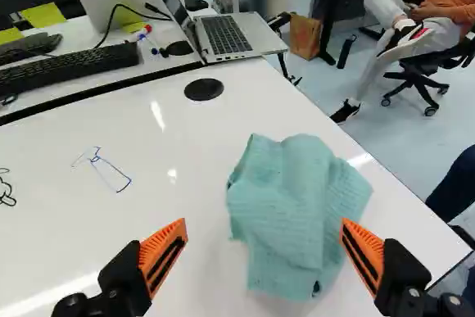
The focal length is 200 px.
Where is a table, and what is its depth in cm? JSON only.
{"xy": [405, 230], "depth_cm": 25.8}
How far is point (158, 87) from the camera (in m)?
0.455
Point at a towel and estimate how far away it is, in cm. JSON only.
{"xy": [287, 209], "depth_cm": 22.2}
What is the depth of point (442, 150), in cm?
139.4
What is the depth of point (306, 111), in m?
0.399
